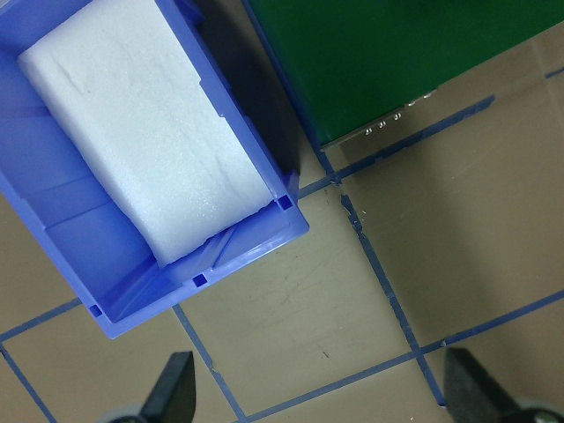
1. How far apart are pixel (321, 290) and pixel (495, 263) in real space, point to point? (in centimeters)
20.0 cm
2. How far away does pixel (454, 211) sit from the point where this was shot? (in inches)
17.8 in
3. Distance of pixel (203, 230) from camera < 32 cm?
No
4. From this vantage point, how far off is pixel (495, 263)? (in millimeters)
463 mm
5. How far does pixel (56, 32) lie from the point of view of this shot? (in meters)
0.399 m
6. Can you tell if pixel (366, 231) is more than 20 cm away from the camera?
Yes
